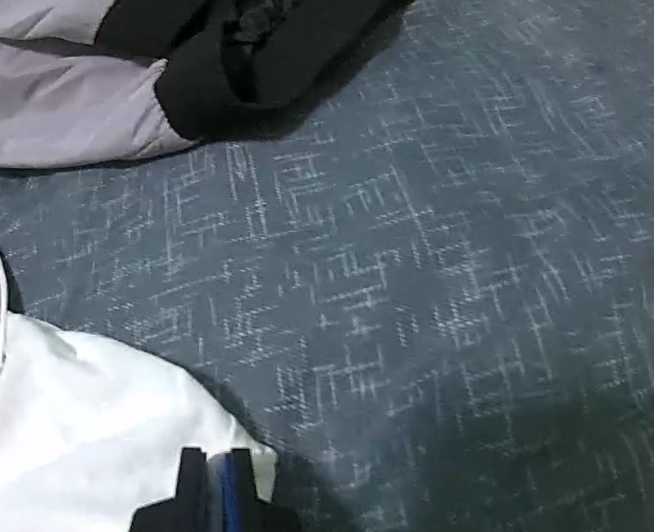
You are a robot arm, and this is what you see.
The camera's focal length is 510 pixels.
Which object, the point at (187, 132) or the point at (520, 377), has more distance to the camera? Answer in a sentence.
My answer is the point at (187, 132).
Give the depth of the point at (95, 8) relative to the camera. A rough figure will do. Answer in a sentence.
I'd estimate 22 centimeters.
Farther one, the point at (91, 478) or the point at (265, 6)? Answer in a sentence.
The point at (265, 6) sits farther back.
